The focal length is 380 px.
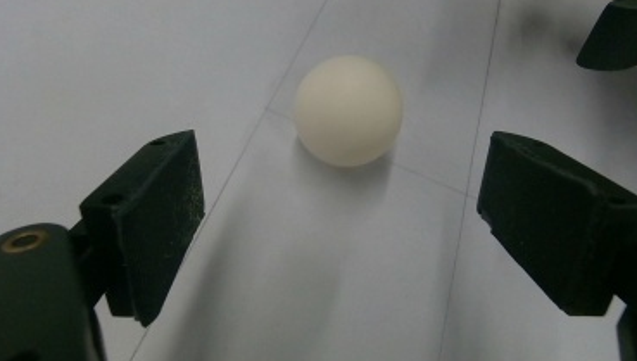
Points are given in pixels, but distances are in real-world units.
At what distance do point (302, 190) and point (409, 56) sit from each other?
9.9 cm

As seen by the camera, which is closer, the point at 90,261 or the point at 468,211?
the point at 90,261

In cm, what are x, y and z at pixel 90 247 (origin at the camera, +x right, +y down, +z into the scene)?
(-4.4, 1.3, 7.1)

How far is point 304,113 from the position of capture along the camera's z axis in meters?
0.129

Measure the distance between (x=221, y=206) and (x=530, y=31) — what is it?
0.212 m

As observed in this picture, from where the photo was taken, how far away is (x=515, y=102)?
0.194 m

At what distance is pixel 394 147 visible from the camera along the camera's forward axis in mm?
163

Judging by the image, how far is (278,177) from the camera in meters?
0.145

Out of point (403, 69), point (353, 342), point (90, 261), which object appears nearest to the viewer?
point (90, 261)

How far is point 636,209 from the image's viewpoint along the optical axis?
0.227 feet

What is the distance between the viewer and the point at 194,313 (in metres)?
0.116

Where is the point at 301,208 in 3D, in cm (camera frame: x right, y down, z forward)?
(-0.6, 1.0, 14.1)

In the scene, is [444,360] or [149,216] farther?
[444,360]

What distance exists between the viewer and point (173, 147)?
0.298 feet

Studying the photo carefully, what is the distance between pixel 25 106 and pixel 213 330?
10.8 cm

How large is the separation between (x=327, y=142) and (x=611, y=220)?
0.270 feet

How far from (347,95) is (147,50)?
9.6 cm

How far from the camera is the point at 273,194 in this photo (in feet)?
0.463

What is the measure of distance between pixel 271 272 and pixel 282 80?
8.6 cm

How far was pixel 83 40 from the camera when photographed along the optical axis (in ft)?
0.513

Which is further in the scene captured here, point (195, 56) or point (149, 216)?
point (195, 56)

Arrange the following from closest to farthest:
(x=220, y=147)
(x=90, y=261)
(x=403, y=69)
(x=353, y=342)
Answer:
(x=90, y=261)
(x=353, y=342)
(x=220, y=147)
(x=403, y=69)

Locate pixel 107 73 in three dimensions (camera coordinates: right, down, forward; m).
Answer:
(-0.085, -0.043, 0.151)
